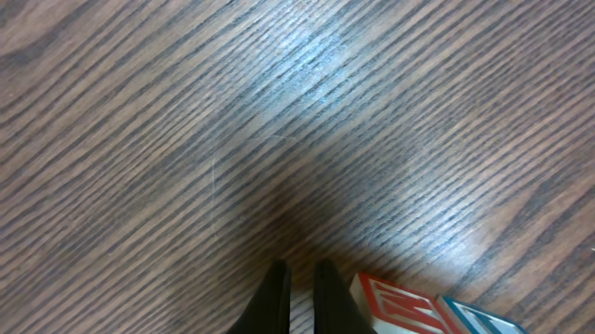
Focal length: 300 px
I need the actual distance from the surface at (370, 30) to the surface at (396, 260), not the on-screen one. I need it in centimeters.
About 8.1 cm.
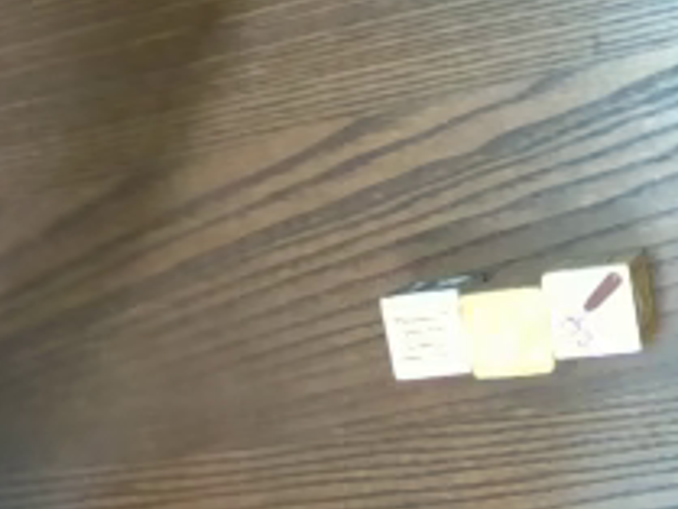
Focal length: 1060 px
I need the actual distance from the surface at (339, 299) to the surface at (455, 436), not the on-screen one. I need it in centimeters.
About 7.0 cm.
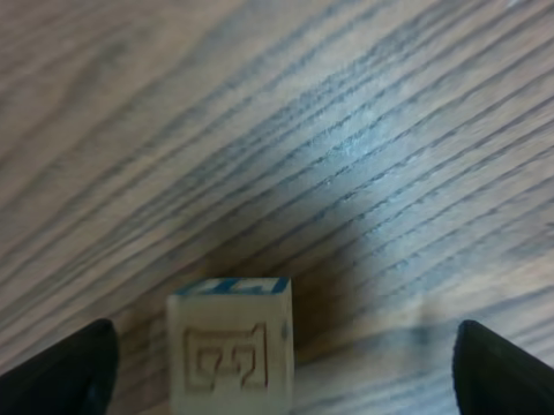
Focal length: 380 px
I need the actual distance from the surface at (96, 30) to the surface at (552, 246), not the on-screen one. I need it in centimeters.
About 16.8 cm.
